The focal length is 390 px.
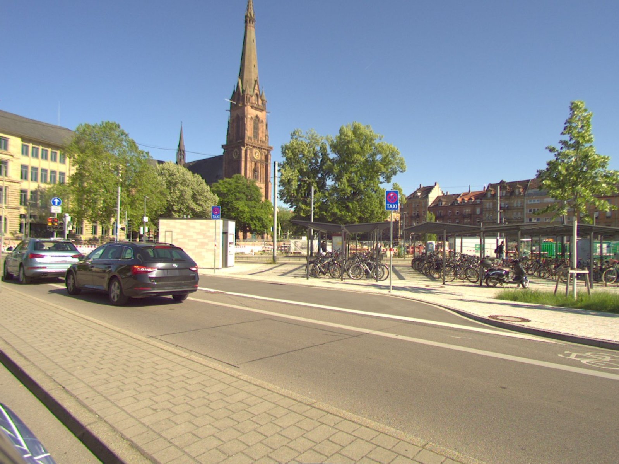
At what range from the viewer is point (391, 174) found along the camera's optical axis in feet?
199

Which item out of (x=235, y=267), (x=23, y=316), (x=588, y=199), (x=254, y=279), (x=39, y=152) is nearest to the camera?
(x=23, y=316)

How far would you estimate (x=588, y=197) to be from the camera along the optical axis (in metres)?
10.4

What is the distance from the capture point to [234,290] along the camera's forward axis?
42.4ft

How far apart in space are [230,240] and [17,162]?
6476cm

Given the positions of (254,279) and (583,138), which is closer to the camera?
(583,138)

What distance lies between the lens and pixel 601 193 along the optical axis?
10.9 m

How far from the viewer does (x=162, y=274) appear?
8.86m

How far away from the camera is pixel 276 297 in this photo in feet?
37.7

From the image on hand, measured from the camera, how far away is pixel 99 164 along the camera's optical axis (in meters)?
60.8

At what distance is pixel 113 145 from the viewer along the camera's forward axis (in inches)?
2513

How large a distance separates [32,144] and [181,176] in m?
26.7

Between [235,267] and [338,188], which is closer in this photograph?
[235,267]

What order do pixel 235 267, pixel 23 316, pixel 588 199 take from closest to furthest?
pixel 23 316, pixel 588 199, pixel 235 267

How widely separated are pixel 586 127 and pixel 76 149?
228 feet

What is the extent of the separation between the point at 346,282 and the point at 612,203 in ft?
31.2

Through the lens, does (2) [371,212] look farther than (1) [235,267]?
Yes

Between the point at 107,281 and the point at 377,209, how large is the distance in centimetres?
5239

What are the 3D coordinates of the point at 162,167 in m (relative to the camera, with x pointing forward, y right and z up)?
(73.15, -27.62, 11.88)

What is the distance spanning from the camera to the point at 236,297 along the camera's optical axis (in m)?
11.3

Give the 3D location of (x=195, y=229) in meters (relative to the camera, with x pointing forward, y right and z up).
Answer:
(22.37, -6.57, 0.15)

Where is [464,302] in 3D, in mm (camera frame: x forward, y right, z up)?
(10362, 4194, -1862)

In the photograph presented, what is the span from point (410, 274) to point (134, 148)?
2329 inches
